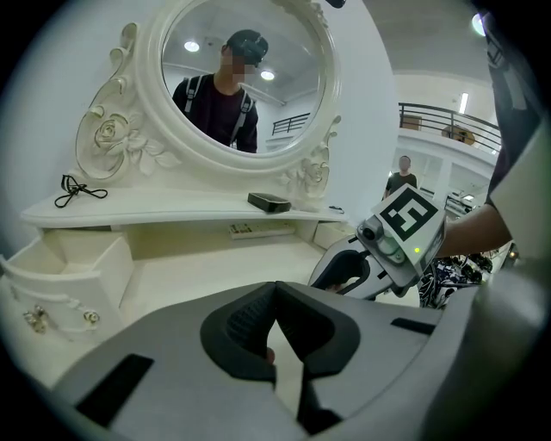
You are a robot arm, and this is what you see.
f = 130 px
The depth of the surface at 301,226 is 37.4 cm.
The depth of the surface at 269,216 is 22.5 cm.
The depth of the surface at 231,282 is 17.9 cm.
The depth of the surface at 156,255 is 17.3 cm.
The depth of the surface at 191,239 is 24.6 cm.
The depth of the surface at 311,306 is 6.4 cm.
